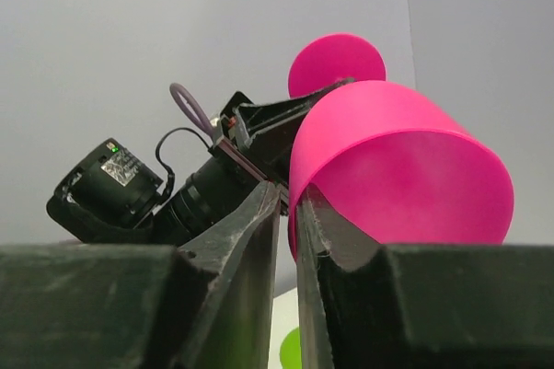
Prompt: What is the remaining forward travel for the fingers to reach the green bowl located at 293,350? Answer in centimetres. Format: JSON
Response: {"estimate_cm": 2}

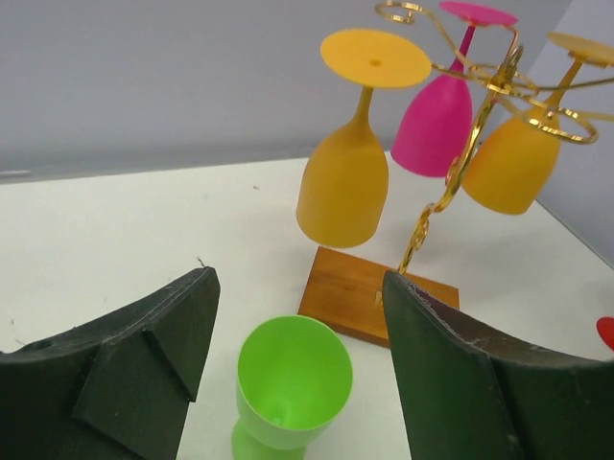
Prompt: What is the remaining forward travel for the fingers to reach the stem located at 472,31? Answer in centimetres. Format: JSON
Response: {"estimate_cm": 30}

